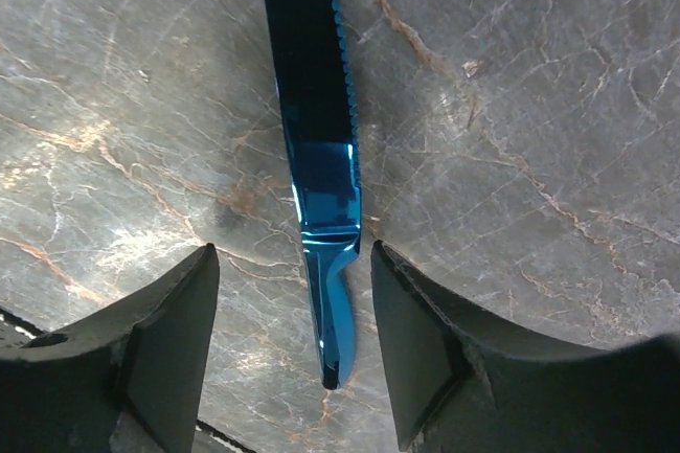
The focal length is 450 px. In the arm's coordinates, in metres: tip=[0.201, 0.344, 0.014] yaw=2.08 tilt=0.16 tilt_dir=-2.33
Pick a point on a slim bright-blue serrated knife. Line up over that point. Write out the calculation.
Slim bright-blue serrated knife: at (318, 110)
Where the gripper would land: (295, 237)
Error right in the picture ≈ 0.006 m
Error up in the picture ≈ 0.054 m
Picture right, in the arm's axes = (cos(yaw), sin(yaw)) = (cos(2.08), sin(2.08)) = (-0.487, 0.873)
Picture up, in the arm's axes = (-sin(yaw), cos(yaw)) = (-0.873, -0.487)
Move = error right · picture right + error up · picture up = 0.006 · (-0.487, 0.873) + 0.054 · (-0.873, -0.487) = (-0.050, -0.021) m
New position = tip + move = (0.201, 0.344) + (-0.050, -0.021) = (0.151, 0.323) m
Length of the move = √((-0.050)² + (-0.021)²) = 0.054 m
Already lined up (within 0.02 m)? 0.054 ≥ 0.02, so no
